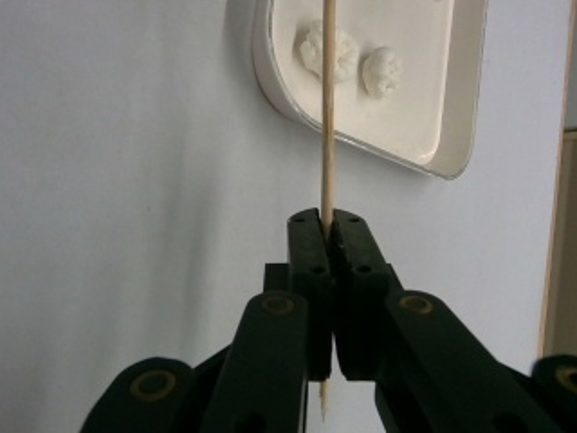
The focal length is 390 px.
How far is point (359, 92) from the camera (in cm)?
17.9
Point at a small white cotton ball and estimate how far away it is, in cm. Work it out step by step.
Pixel: (381, 67)
Opposite edges: (382, 47), (382, 96)
Span in pixels = 96 - 47 = 49 px
Actual span: about 2.1 cm
Depth = focal length * actual span / span in pixels = 390 * 2.1 / 49 = 16.7 cm
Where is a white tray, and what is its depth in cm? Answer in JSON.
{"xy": [413, 125], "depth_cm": 21.0}
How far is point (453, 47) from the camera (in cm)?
23.0
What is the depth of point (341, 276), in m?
0.083
